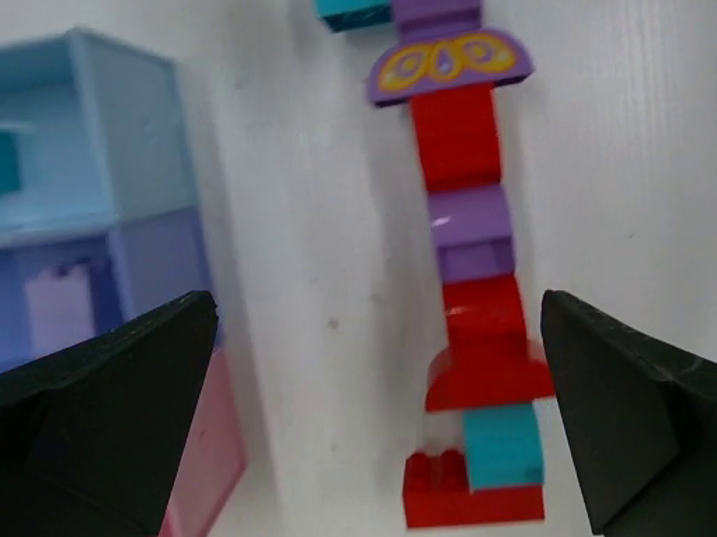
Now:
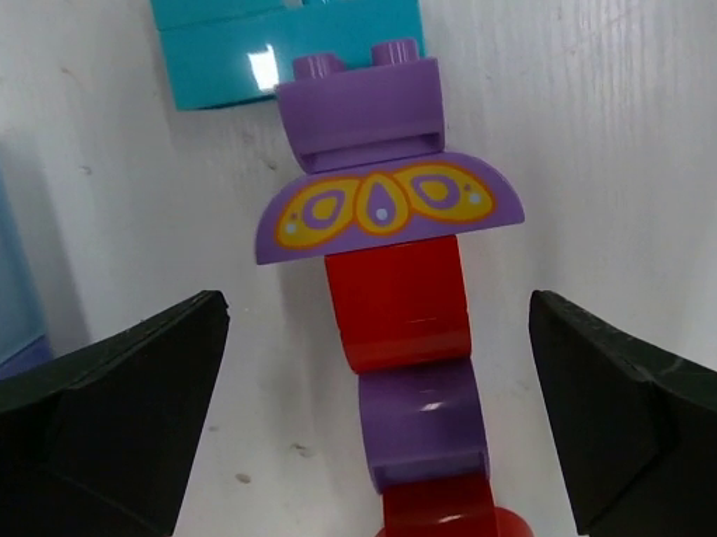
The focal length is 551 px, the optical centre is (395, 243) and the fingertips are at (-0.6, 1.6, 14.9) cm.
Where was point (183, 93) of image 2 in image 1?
[321, 4]
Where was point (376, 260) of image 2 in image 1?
[442, 101]
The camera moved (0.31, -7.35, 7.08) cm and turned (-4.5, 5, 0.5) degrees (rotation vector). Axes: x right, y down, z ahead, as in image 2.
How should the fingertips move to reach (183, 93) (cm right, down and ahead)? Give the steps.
In image 1: (321, 4)
Lens distortion: small
Without the rotation = (321, 4) rotated by (4.5, -5, -0.5) degrees = (265, -53)
Disparity in y = -53 - 93 = -146 px
Pixels from centre = -53 - 243 = -296 px
Depth = (focal length * move down - pixels from centre * move ahead) / disparity = (551 * (-7.35) - (-296) * 7.08) / (-146) = (-4049.85 - (-2095.68)) / (-146) = -1954.17 / (-146) = 13.4 cm
Right of the camera = (x - centre x) * depth / focal length = (183 - 395) * 13.4 / 551 = -5.2 cm
Down from the camera = (y - centre y) * depth / focal length = (93 - 243) * 13.4 / 551 = -3.6 cm
Offset = (right, down, depth) - fingertips = (-5.2, -3.6, 13.4) - (-0.6, 1.6, 14.9) = (-4.6, -5.2, -1.5) cm
Would the fingertips close on that exact spot? no
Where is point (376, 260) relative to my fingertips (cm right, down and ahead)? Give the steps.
In image 1: (442, 101)
Lens distortion: small
Without the rotation = (442, 101) rotated by (4.5, -5, -0.5) degrees = (393, 54)
Disparity in y = 54 - 260 = -206 px
Pixels from centre = 54 - 243 = -189 px
Depth = (focal length * move down - pixels from centre * move ahead) / disparity = (551 * (-7.35) - (-189) * 7.08) / (-206) = (-4049.85 - (-1338.12)) / (-206) = -2711.73 / (-206) = 13.2 cm
Right of the camera = (x - centre x) * depth / focal length = (376 - 395) * 13.2 / 551 = -0.5 cm
Down from the camera = (y - centre y) * depth / focal length = (260 - 243) * 13.2 / 551 = 0.4 cm
Offset = (right, down, depth) - fingertips = (-0.5, 0.4, 13.2) - (-0.6, 1.6, 14.9) = (0.1, -1.2, -1.7) cm
Would the fingertips close on that exact spot? no
